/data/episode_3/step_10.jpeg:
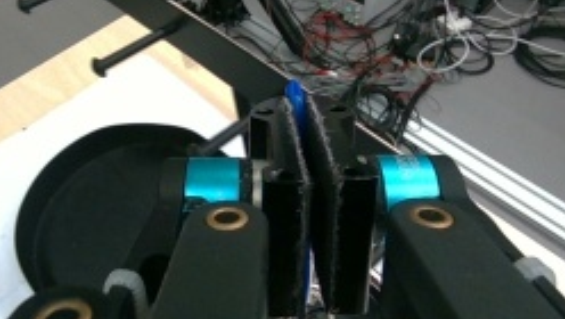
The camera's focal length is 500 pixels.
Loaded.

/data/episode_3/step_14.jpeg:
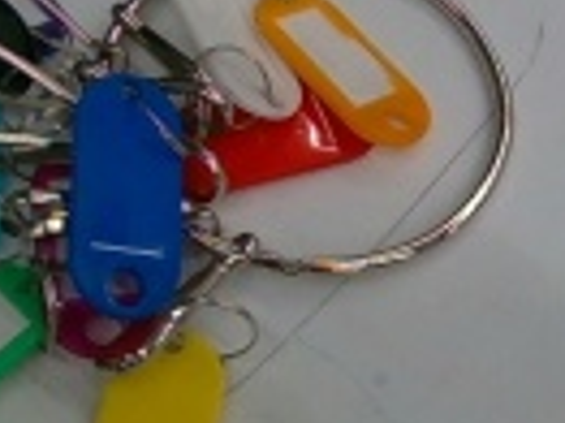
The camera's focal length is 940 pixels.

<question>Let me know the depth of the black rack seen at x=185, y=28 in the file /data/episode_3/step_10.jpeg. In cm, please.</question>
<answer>The range from the camera to the black rack seen at x=185, y=28 in the file /data/episode_3/step_10.jpeg is 20.4 cm.</answer>
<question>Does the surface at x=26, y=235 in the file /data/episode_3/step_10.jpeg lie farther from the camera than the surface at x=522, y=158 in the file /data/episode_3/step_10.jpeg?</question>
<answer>No</answer>
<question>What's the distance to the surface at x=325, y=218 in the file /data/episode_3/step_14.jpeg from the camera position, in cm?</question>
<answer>The camera sees the surface at x=325, y=218 in the file /data/episode_3/step_14.jpeg at a depth of 19.4 cm.</answer>
